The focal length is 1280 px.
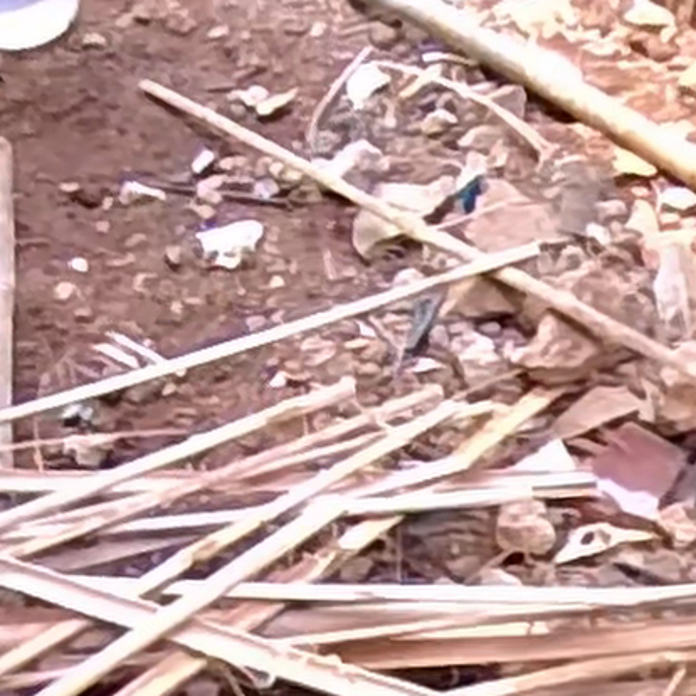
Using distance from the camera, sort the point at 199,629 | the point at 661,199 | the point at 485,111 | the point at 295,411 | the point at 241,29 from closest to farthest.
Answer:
the point at 199,629, the point at 295,411, the point at 661,199, the point at 485,111, the point at 241,29

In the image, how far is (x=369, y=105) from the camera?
1.500m

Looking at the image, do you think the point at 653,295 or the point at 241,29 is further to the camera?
the point at 241,29

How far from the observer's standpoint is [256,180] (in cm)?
142.9

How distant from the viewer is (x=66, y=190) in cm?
143.8

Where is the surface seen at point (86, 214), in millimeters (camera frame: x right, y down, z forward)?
(-293, -150, 1421)

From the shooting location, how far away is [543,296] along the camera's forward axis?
1.188 meters

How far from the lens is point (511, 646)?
94.8 centimetres

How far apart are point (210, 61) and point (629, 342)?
753mm

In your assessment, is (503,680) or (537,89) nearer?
(503,680)

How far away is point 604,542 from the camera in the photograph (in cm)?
106.3

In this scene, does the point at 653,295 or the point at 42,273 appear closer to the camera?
the point at 653,295

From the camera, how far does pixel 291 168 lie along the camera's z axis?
1.410 metres

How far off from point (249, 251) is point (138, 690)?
54.1cm

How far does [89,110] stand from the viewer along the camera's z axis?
1564mm

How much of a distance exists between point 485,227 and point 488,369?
18.3 centimetres

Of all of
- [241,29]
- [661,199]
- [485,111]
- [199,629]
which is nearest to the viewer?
[199,629]

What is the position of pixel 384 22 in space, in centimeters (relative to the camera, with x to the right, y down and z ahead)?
(4.7, -41.8, 163.6)

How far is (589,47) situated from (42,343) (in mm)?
703

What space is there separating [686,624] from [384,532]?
23.9 cm

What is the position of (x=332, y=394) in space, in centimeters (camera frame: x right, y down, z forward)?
(-1.5, 4.1, 115.2)

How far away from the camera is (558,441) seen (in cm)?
112.0

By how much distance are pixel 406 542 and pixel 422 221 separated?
36.5cm
